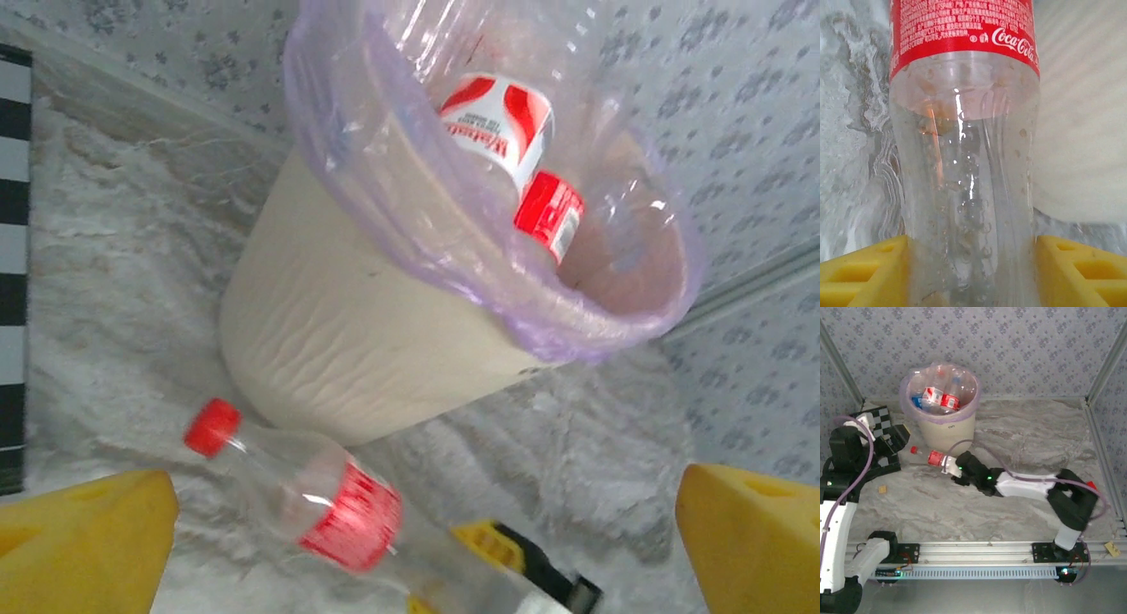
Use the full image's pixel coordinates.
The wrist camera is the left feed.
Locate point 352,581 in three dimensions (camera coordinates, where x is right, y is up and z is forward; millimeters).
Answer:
(-53, -224, 409)

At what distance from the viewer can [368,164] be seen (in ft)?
0.644

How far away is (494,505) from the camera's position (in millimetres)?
527

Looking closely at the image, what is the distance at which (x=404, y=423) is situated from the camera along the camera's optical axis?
37.9 centimetres

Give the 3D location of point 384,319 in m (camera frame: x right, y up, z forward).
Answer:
(-0.017, -0.006, 0.265)

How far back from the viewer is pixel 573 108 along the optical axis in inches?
15.11

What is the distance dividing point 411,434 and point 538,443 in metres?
0.186

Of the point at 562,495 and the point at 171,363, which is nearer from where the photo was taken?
the point at 171,363

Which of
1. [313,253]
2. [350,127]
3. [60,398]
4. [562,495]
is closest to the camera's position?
[350,127]

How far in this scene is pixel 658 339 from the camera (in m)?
0.921

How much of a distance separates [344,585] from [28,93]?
1.559 ft

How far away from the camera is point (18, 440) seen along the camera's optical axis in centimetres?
29.7

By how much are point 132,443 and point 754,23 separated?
704 millimetres

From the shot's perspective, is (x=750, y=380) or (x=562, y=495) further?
(x=750, y=380)

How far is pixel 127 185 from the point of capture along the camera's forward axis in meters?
0.460

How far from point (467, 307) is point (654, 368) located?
2.438 ft

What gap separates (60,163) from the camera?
1.423ft
